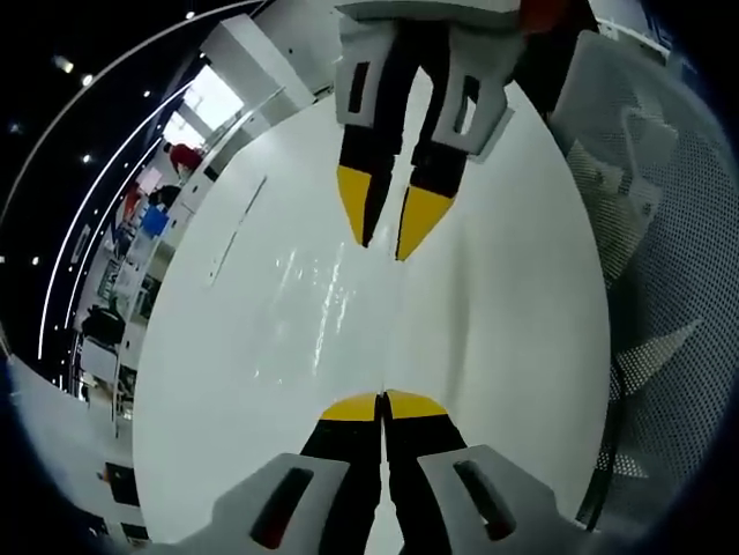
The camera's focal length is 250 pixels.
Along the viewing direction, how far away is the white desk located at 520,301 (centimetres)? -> roughly 16.6cm
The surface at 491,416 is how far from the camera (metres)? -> roughly 0.138m
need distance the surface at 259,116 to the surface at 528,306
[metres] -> roughly 3.679m
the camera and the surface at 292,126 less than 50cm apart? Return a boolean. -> false
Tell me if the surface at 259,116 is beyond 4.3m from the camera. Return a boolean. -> false
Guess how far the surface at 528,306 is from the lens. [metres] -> roughly 0.161m
